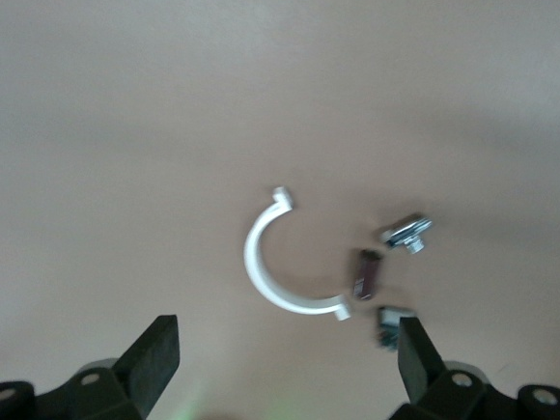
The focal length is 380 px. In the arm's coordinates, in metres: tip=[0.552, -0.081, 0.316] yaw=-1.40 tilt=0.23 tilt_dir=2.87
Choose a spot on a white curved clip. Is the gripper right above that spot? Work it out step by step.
White curved clip: pixel (296, 303)
Where the gripper would land: (328, 171)
Gap right in the picture ≈ -0.044 m
Gap up in the picture ≈ -0.184 m
Picture right, in the arm's axes = (cos(yaw), sin(yaw)) = (cos(-1.40), sin(-1.40)) = (0.170, -0.985)
Picture up, in the arm's axes = (-sin(yaw), cos(yaw)) = (0.985, 0.170)
Move = gap right × picture right + gap up × picture up = -0.044 × (0.170, -0.985) + (-0.184) × (0.985, 0.170) = (-0.189, 0.012) m
New position = tip + move = (0.552, -0.081) + (-0.189, 0.012) = (0.363, -0.069) m
Distance to move = √((-0.189)² + 0.012²) = 0.189 m
Lined up (within 0.02 m)? 0.189 ≥ 0.02, so no
